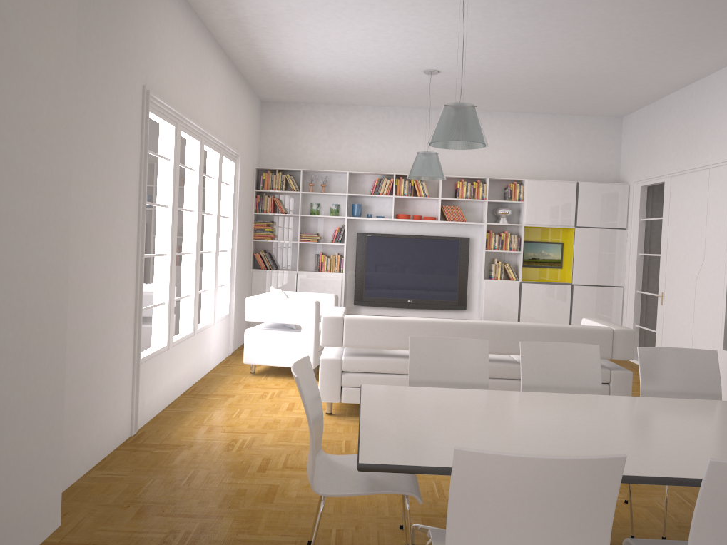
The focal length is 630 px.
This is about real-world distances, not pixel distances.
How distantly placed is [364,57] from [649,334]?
5559mm

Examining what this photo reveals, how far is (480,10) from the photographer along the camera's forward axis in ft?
17.6

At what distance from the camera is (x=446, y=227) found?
9341 millimetres

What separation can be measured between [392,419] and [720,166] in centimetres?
567

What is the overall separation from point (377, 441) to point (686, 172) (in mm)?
6462

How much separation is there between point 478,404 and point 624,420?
657 millimetres

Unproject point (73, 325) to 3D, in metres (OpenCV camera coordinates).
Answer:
(-1.65, 0.30, 3.60)

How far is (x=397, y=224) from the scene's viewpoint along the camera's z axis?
9.34 meters

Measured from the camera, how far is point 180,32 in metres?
5.29

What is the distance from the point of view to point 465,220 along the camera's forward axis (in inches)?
358

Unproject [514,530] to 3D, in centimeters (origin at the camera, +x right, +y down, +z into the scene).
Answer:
(43, 73, 180)

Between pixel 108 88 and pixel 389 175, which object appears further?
pixel 389 175

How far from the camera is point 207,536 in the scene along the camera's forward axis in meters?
3.13

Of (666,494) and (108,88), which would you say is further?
(108,88)

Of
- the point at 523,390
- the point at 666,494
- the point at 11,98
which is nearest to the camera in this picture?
the point at 11,98

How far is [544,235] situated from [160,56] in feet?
20.6

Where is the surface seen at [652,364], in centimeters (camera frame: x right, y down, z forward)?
(171, 55, 376)

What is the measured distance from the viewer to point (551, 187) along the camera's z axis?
901 centimetres

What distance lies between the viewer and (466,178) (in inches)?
363

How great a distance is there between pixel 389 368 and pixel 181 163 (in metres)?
2.59

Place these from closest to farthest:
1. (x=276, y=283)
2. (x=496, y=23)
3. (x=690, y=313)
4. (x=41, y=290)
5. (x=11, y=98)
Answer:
(x=11, y=98) < (x=41, y=290) < (x=496, y=23) < (x=690, y=313) < (x=276, y=283)

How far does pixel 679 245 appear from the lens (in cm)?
752

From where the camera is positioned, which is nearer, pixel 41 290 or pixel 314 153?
pixel 41 290
